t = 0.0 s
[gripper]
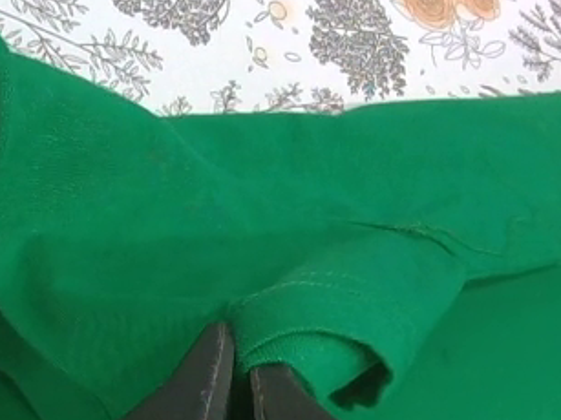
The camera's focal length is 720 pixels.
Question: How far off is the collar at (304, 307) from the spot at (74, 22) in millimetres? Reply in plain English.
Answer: I'd say 171 mm.

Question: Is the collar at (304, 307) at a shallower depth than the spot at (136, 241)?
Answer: yes

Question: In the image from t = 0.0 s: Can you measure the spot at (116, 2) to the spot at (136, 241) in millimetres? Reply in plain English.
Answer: About 124 mm, straight-line.

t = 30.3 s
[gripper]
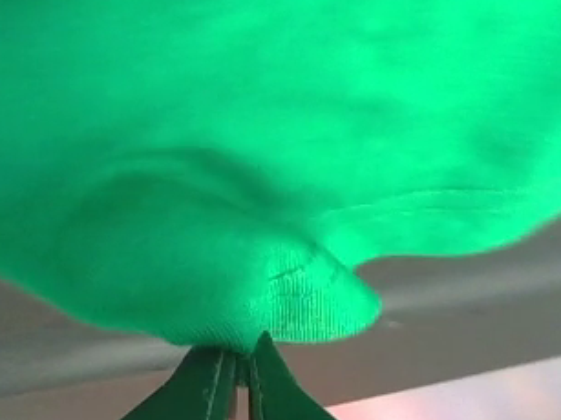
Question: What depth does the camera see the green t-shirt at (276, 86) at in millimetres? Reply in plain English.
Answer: I'd say 126 mm.

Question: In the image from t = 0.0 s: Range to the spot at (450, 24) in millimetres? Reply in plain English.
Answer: 387 mm.

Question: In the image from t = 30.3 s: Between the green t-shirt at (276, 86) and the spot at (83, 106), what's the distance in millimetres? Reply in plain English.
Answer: Roughly 34 mm in a straight line.

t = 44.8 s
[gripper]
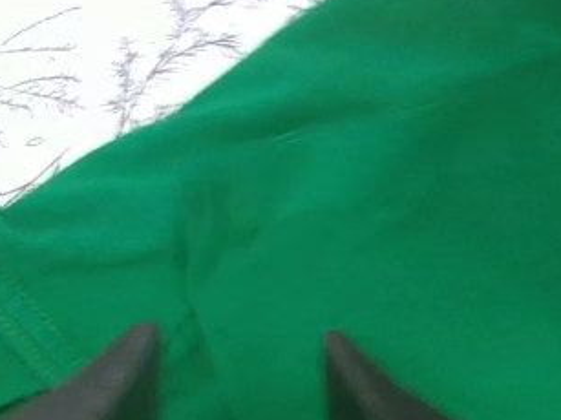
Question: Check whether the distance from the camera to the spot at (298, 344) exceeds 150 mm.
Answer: yes

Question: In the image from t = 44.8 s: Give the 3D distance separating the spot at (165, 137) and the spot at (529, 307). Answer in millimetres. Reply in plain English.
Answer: Just about 113 mm.

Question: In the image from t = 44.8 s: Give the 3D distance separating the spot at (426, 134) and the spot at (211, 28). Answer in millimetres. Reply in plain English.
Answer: That's roughly 77 mm.

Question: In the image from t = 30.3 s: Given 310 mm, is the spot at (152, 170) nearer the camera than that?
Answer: yes

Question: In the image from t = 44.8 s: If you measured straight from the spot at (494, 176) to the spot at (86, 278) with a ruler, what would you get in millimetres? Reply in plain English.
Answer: It's about 117 mm.

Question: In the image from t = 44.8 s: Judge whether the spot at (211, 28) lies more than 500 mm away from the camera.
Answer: no

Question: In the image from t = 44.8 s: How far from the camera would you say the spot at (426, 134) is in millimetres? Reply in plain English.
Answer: About 205 mm from the camera.

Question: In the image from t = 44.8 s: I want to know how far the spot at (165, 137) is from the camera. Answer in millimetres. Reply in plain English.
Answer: It's 211 mm away.

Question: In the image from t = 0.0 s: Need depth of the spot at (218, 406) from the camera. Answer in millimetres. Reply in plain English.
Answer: The camera is 99 mm from the spot at (218, 406).

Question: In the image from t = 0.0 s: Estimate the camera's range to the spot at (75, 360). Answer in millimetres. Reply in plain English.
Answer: 167 mm.

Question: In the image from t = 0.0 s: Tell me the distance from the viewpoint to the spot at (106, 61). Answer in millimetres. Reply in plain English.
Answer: It's about 275 mm away.

